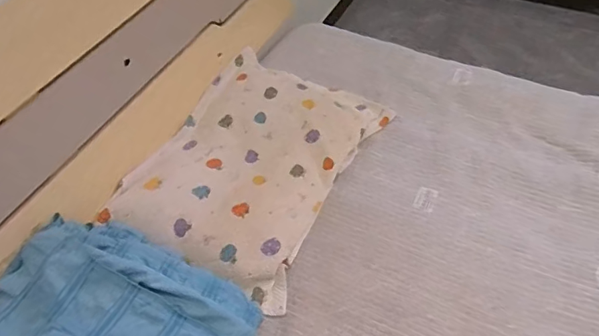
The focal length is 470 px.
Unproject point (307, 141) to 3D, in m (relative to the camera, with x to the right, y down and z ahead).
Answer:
(0.023, -0.072, 1.279)

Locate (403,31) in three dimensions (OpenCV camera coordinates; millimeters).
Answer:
(596, -789, 2690)

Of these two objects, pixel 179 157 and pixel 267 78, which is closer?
pixel 179 157

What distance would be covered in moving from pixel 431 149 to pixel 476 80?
1.001 ft

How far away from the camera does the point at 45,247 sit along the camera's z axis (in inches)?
35.41

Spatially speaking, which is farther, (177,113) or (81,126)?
(177,113)

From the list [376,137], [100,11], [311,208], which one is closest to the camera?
[100,11]

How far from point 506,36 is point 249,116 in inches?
72.04

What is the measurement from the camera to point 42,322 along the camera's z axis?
803 mm

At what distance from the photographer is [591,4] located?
238.3 centimetres

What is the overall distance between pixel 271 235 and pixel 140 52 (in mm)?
553

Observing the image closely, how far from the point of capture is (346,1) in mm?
2670

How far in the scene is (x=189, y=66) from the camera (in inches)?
50.28

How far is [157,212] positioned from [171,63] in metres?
0.39

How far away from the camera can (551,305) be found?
1.01 metres

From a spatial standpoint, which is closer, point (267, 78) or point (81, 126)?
point (81, 126)

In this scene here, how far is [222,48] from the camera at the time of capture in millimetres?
1435

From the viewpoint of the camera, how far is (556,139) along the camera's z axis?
1.28 meters

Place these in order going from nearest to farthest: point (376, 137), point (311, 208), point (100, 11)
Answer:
point (100, 11), point (311, 208), point (376, 137)

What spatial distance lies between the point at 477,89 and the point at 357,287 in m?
0.76

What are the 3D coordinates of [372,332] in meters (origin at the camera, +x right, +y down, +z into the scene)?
(0.154, 0.346, 0.982)

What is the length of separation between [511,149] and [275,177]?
66.4 centimetres

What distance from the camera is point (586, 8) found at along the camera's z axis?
2.39 meters
